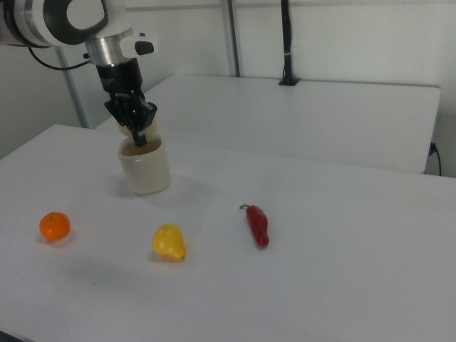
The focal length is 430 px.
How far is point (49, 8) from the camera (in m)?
0.633
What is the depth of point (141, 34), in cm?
77.7
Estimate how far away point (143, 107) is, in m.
0.816
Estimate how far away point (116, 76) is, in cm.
77.8
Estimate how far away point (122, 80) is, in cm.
78.3
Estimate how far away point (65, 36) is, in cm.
65.8
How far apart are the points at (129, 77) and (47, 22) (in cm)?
17.9
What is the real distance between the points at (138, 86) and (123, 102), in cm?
4.3
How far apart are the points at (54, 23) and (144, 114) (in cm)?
22.8
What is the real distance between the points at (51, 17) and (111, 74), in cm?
15.7
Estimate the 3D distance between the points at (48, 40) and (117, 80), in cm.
14.1
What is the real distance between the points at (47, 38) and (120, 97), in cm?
19.1
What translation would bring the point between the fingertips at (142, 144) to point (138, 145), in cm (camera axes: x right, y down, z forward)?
-0.5, 0.2, -1.1
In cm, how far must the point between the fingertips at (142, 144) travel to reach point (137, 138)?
2.5
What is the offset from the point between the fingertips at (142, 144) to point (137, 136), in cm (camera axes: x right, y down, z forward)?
-0.5, -1.6, -2.4
